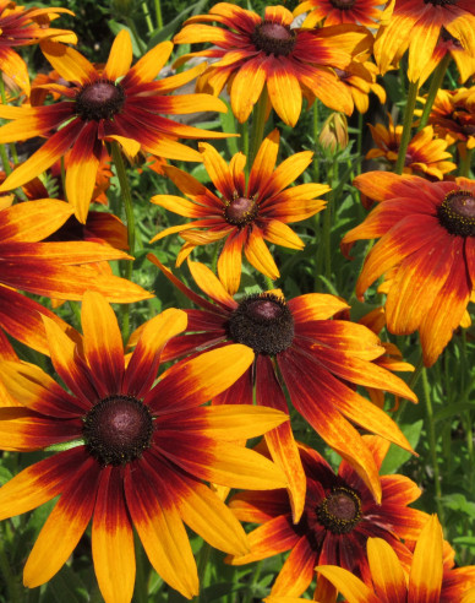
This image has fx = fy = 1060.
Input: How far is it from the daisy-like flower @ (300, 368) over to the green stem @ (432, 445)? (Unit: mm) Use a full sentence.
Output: A string stretched from the daisy-like flower @ (300, 368) to the green stem @ (432, 445) would measure 114 mm.
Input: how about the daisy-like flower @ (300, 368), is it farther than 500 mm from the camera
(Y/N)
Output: N
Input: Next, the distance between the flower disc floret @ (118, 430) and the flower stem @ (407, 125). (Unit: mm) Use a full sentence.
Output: The straight-line distance between the flower disc floret @ (118, 430) and the flower stem @ (407, 125) is 176 mm.
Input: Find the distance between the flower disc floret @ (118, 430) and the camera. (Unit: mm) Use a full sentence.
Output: The flower disc floret @ (118, 430) appears at a camera distance of 269 mm.
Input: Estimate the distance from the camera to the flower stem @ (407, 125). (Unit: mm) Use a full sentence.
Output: From the lens, the flower stem @ (407, 125) is about 384 mm away.
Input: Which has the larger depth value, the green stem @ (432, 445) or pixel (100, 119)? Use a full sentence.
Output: Of the two, the green stem @ (432, 445) and pixel (100, 119), the farther is the green stem @ (432, 445).
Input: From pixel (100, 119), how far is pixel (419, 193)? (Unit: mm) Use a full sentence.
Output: The segment joining pixel (100, 119) and pixel (419, 193) has a length of 113 mm.
